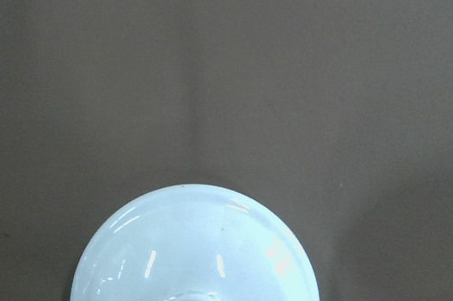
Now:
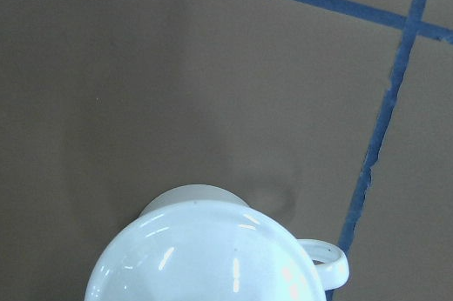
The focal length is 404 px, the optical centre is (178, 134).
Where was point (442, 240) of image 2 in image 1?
out of view
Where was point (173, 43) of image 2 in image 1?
[436, 77]
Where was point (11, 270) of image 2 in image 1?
out of view
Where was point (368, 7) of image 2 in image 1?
out of view
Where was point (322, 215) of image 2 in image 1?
out of view
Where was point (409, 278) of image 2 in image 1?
out of view
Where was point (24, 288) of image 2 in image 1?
out of view
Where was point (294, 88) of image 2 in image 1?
out of view
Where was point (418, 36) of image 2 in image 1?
out of view
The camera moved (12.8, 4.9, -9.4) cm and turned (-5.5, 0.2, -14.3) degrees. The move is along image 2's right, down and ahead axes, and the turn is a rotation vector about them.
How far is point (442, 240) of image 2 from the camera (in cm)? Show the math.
In image 1: out of view, so can't triangulate
Estimated depth ≈ 28.6 cm
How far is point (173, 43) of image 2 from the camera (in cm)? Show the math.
In image 1: (436, 77)
Lens distortion: small
Without the rotation = (436, 77) rotated by (5.5, -0.2, 14.3) degrees = (448, 104)
Shift in x = 448 - 173 = 275 px
Pixels from centre = 448 - 178 = 270 px
Depth = (focal length * move right - pixels from centre * move ahead) / shift = (404 * 12.8 - 270 * (-9.4)) / 275 = (5171.2 - (-2538)) / 275 = 7709.2 / 275 = 28.0 cm
